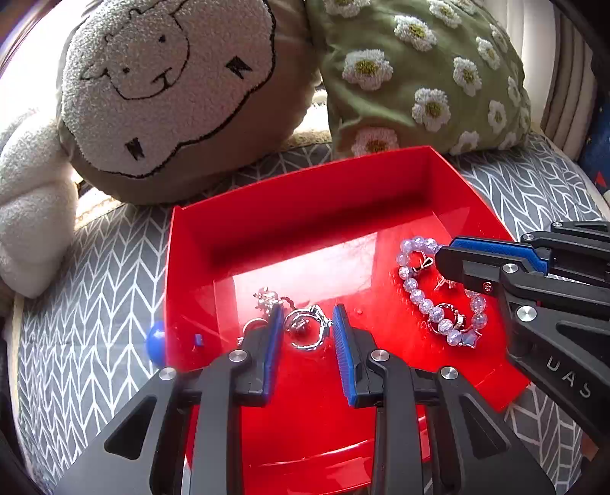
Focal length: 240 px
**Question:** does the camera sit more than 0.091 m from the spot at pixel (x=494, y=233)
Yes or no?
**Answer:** yes

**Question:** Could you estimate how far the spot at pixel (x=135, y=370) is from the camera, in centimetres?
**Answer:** Looks like 13.7 cm.

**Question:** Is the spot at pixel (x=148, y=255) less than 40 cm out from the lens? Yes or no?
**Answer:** yes

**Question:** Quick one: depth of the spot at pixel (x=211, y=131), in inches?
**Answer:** It's roughly 7.3 in from the lens.

